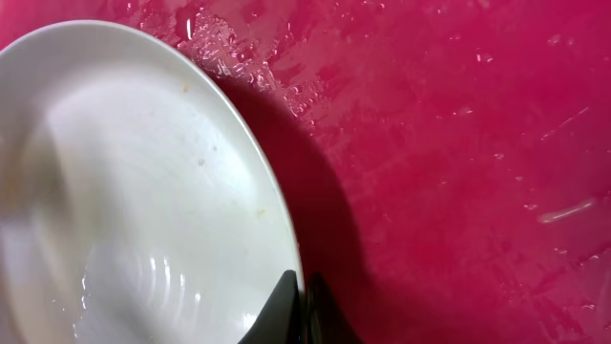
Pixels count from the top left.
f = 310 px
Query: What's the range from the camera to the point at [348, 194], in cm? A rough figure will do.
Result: 10 cm
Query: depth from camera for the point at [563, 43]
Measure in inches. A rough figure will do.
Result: 3 in
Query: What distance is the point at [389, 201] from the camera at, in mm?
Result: 96 mm
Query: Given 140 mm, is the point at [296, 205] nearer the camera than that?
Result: yes
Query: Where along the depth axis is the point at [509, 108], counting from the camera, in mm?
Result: 85 mm
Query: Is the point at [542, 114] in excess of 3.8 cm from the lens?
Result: yes
